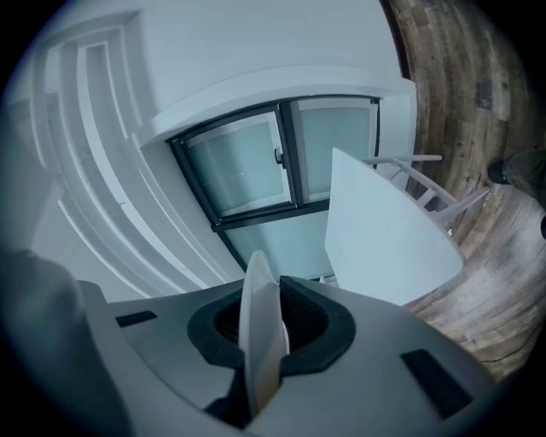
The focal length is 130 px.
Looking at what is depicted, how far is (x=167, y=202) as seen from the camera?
73.8 centimetres

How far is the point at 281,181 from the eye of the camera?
107.7 cm

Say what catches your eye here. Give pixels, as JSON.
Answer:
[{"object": "plate", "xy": [258, 333]}]

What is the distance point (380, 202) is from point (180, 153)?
3.921 feet

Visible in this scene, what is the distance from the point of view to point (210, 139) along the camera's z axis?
816 mm

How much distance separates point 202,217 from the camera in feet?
3.644

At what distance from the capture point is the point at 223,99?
0.447m

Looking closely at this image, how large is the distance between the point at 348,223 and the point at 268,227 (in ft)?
3.076

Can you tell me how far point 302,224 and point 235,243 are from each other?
0.828 meters

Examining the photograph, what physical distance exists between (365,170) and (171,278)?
1350 mm

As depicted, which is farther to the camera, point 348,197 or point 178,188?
point 178,188

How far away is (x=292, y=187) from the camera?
105.6 cm

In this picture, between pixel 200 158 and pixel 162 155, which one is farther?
pixel 200 158

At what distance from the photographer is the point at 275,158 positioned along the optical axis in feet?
3.077

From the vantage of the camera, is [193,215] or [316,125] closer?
[316,125]

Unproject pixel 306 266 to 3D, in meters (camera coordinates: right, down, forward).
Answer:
(0.493, 0.806, 1.905)

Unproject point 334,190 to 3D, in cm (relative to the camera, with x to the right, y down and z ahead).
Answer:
(31.3, -12.8, 63.4)

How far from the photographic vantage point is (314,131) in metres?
0.851
